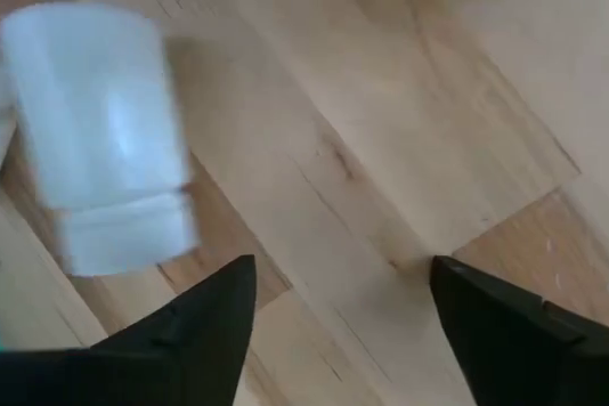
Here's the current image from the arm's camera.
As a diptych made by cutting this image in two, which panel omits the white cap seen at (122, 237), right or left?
right

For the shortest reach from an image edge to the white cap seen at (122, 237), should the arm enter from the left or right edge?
left

